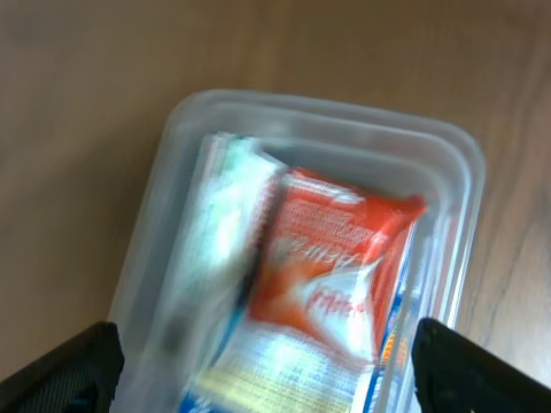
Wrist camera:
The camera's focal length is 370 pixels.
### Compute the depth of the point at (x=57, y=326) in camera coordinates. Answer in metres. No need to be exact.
The camera is 0.28 m from the point at (x=57, y=326).

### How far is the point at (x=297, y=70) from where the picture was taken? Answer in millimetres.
274 mm from the camera.

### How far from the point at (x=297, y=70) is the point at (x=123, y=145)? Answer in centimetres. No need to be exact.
Just about 15 cm.

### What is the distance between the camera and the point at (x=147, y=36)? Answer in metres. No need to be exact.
Around 0.31 m.

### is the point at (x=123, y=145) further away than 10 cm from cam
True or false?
true

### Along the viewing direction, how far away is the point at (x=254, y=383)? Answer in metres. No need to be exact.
I'd estimate 0.18 m.

